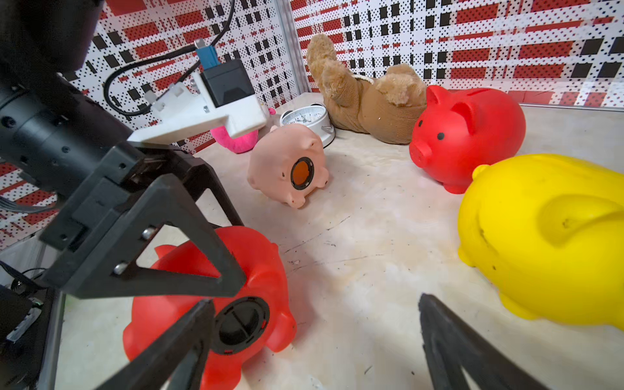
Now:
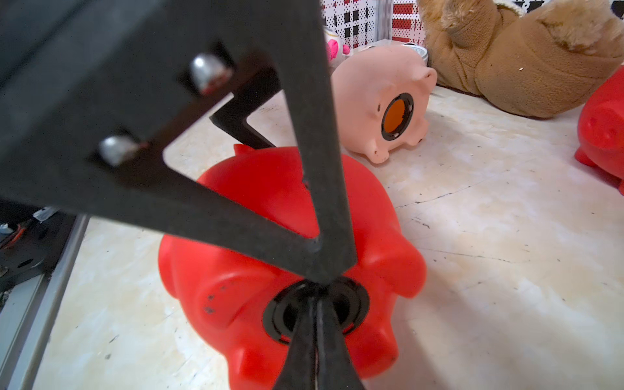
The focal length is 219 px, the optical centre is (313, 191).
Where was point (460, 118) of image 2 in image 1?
[357, 155]
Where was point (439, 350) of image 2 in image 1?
[340, 326]
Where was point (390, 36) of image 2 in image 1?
[309, 88]
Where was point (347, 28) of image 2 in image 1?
[272, 90]
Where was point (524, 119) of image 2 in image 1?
[397, 146]
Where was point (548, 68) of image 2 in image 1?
[392, 116]
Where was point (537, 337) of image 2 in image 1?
[393, 297]
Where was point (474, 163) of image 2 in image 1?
[364, 189]
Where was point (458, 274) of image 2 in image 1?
[352, 273]
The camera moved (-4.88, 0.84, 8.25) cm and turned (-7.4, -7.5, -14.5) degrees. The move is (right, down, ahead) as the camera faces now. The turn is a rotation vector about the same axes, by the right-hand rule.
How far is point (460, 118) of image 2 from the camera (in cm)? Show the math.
Same point in image 1: (357, 155)
Lens distortion: small
With the camera's turn undone = (357, 155) rotated by (7.4, 7.5, 14.5) degrees = (401, 140)
Shift in x = 401 - 460 = -59 px
Pixels from centre = 401 - 313 = 88 px
Depth = (focal length * move right - pixels from centre * move ahead) / shift = (219 * (-4.88) - 88 * 8.25) / (-59) = (-1068.72 - 726) / (-59) = -1794.72 / (-59) = 30.4 cm
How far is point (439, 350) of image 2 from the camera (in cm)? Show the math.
Same point in image 1: (340, 326)
Lens distortion: small, but non-square pixels can throw off triangulation
Estimated depth ~ 12.7 cm
